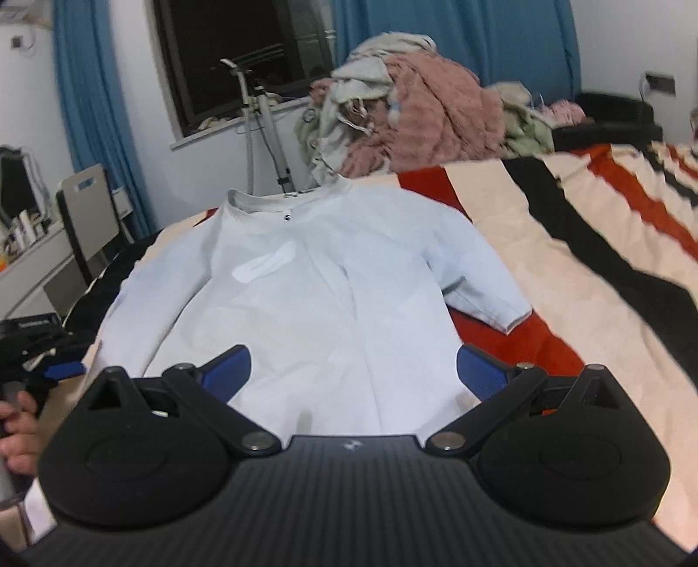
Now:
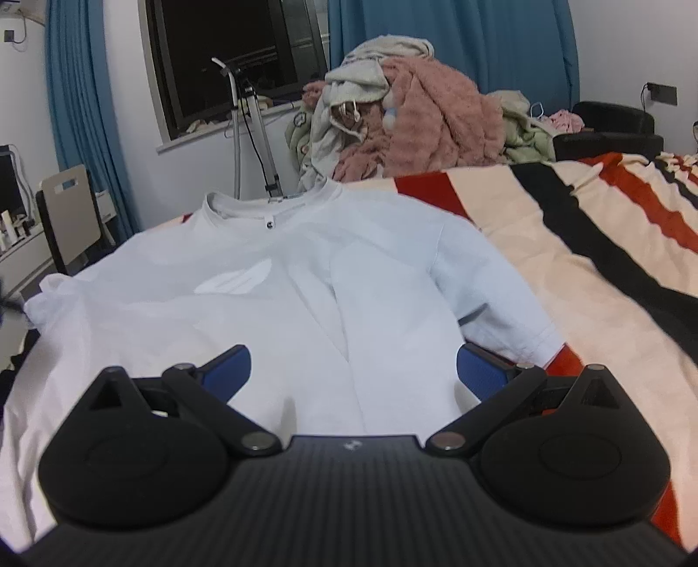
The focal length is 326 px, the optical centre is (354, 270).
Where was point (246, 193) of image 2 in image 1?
[259, 187]
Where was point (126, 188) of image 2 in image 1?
[140, 184]
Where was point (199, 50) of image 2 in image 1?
[205, 46]
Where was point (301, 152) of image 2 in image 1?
[311, 147]
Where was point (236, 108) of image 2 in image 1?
[246, 106]
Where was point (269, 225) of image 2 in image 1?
[287, 217]
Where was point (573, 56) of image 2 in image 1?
[574, 47]
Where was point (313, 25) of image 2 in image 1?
[317, 20]
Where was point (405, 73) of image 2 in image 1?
[408, 70]
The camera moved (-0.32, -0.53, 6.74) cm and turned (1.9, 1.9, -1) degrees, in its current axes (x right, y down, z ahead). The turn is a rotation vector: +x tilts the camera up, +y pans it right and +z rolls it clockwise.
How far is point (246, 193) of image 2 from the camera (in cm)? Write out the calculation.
Match in image 1: (259, 187)
Lens distortion: small
Corrected for the turn = (259, 187) rotated by (-1.9, -1.9, 1) degrees = (249, 196)
Disparity in x = 249 - 246 = 3 px, too small to triangulate
Depth by eye ≈ 148.6 cm
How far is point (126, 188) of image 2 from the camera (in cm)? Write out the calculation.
Match in image 1: (140, 184)
Lens distortion: too large to triangulate
Depth by eye ≈ 148.8 cm
